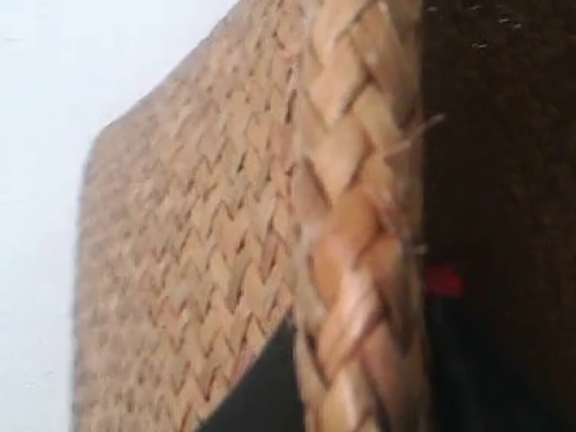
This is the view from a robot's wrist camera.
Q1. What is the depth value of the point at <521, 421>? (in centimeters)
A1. approximately 8.2 cm

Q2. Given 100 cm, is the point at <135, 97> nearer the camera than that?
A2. yes

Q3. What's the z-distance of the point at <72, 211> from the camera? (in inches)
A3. approximately 17.3 in

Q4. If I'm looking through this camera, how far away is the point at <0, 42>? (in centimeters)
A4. approximately 50.9 cm

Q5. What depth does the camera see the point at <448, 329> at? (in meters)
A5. approximately 0.103 m

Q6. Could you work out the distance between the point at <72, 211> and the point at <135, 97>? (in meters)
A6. approximately 0.090 m

